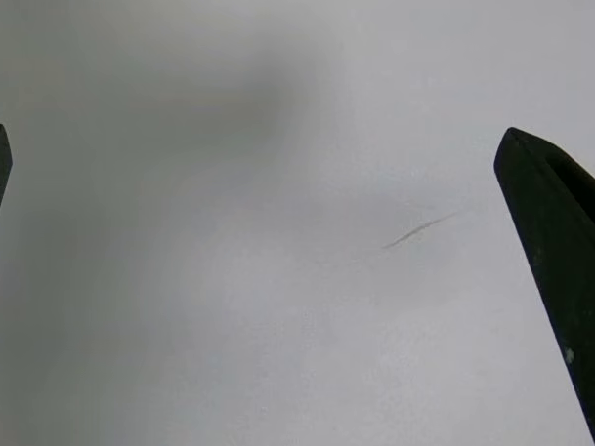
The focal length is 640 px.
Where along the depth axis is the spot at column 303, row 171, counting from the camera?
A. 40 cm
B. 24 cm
B
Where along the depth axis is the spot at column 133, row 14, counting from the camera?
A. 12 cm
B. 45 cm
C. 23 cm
C
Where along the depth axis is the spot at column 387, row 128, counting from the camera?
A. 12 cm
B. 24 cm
B
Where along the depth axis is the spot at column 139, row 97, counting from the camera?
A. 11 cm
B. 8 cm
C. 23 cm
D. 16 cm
C
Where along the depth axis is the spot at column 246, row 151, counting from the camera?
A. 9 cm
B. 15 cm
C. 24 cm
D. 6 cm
C
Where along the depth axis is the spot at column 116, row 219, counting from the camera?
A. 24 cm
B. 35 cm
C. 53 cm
A
